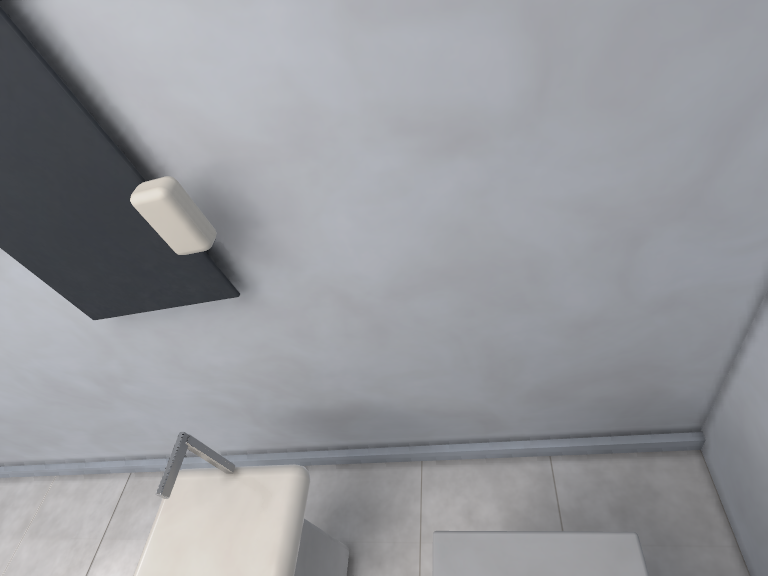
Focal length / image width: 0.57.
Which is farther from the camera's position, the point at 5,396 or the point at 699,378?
the point at 5,396

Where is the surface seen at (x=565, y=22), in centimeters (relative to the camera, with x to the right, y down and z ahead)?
(30.7, -44.9, 75.5)

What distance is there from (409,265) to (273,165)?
1.451 feet

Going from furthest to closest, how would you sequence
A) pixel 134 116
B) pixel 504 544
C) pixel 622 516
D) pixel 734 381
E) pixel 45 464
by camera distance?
pixel 45 464, pixel 622 516, pixel 734 381, pixel 504 544, pixel 134 116

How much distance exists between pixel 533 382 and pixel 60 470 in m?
2.90

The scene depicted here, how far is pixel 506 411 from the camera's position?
1833mm

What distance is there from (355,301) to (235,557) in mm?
836

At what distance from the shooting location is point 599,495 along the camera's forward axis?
6.141 ft

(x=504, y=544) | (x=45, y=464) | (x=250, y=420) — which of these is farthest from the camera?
(x=45, y=464)

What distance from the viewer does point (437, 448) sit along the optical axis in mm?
2111

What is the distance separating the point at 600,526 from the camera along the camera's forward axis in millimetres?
1801

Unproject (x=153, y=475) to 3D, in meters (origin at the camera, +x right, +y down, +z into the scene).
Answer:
(-1.358, 1.104, 2.629)

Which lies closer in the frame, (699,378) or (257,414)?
(699,378)

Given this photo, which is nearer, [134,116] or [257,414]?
[134,116]

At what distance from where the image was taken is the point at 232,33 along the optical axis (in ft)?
2.65

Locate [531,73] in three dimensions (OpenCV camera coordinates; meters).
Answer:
(0.272, -0.395, 0.822)

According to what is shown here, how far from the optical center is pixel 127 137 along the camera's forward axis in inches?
38.90

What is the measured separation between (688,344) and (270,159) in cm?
135.9

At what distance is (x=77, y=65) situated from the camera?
0.87 metres

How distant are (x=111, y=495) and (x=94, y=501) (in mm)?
114

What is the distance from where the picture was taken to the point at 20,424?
92.57 inches

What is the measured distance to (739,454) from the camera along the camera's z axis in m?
1.51

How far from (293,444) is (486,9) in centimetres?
208.4
